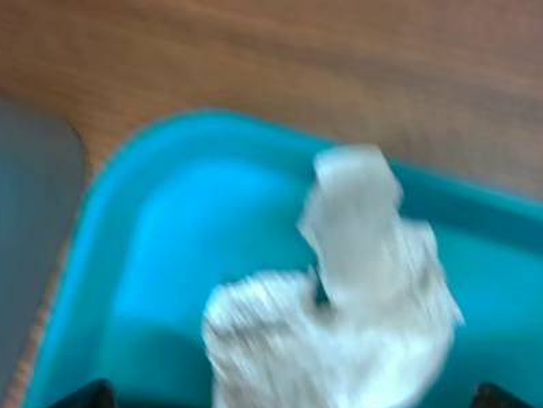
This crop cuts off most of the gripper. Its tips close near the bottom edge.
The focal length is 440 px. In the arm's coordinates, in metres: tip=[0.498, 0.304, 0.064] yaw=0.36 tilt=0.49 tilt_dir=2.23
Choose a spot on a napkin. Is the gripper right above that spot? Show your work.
Napkin: pixel (329, 327)
Where the gripper would land: (309, 367)
Gap right in the picture ≈ 0.005 m
Gap up in the picture ≈ 0.011 m
Picture right, in the arm's axes = (cos(yaw), sin(yaw)) = (cos(0.36), sin(0.36)) = (0.936, 0.352)
Picture up, in the arm's axes = (-sin(yaw), cos(yaw)) = (-0.352, 0.936)
Move = gap right × picture right + gap up × picture up = 0.005 × (0.936, 0.352) + 0.011 × (-0.352, 0.936) = (0.001, 0.012) m
New position = tip + move = (0.498, 0.304) + (0.001, 0.012) = (0.499, 0.316) m
Distance to move = √(0.001² + 0.012²) = 0.012 m
Lined up (within 0.02 m)? 0.012 < 0.02, so yes
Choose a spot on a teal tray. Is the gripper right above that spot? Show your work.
Teal tray: pixel (174, 231)
Where the gripper would land: (309, 367)
Gap right in the picture ≈ -0.058 m
Gap up in the picture ≈ 0.042 m
Picture right, in the arm's axes = (cos(yaw), sin(yaw)) = (cos(0.36), sin(0.36)) = (0.936, 0.352)
Picture up, in the arm's axes = (-sin(yaw), cos(yaw)) = (-0.352, 0.936)
Move = gap right × picture right + gap up × picture up = -0.058 × (0.936, 0.352) + 0.042 × (-0.352, 0.936) = (-0.069, 0.019) m
New position = tip + move = (0.498, 0.304) + (-0.069, 0.019) = (0.429, 0.323) m
Distance to move = √((-0.069)² + 0.019²) = 0.072 m
Lined up (within 0.02 m)? 0.072 ≥ 0.02, so no
